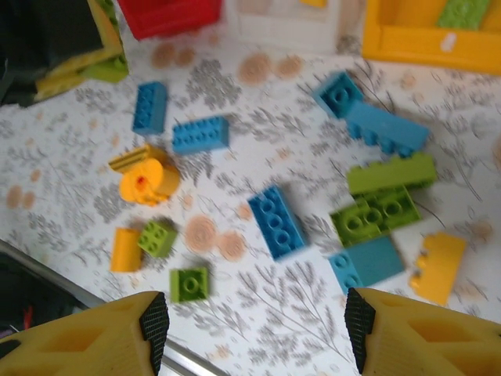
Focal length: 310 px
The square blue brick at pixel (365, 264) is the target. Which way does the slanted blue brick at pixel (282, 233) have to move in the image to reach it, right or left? Right
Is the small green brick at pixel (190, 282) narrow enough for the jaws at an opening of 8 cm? Yes
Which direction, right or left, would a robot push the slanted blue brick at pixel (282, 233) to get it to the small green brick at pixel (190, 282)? Left
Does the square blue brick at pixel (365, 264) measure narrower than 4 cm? Yes
